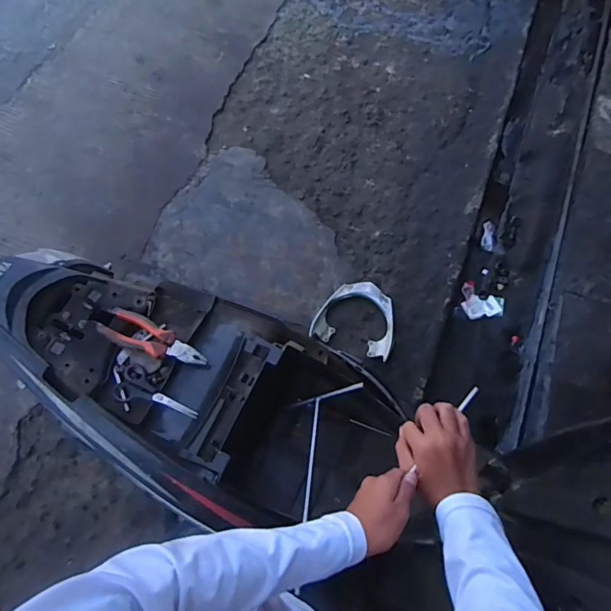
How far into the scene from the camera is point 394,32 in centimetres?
194.6

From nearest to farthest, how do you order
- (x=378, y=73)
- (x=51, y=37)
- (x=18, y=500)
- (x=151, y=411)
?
1. (x=151, y=411)
2. (x=18, y=500)
3. (x=378, y=73)
4. (x=51, y=37)

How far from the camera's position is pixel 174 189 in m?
1.686

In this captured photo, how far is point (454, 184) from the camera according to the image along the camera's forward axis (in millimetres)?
1645

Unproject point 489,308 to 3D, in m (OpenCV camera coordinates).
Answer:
(0.609, 0.011, 1.491)

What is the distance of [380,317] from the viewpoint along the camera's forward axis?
147.9 cm

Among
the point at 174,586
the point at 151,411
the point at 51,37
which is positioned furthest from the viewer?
the point at 51,37

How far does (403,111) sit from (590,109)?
2.290ft

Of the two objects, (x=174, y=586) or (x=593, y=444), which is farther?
(x=593, y=444)

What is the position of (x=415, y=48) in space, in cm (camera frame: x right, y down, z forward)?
(46.7, -109.1, 190.7)

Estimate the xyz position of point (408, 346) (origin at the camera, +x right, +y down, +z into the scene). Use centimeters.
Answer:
(32.3, 13.0, 141.1)

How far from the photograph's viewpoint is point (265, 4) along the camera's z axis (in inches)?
81.10

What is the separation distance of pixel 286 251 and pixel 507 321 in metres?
0.777

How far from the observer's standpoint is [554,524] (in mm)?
524

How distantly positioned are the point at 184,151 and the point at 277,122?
391mm

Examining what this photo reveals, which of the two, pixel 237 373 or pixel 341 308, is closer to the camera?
pixel 237 373

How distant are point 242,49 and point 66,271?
5.405 ft

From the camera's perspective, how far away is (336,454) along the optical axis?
0.806 metres

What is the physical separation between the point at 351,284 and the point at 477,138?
77.8 centimetres

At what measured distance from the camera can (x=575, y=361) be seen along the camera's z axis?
4.444 feet

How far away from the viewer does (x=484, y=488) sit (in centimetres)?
67.9

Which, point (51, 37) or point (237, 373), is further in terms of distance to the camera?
point (51, 37)

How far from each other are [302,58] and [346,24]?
27.7 cm
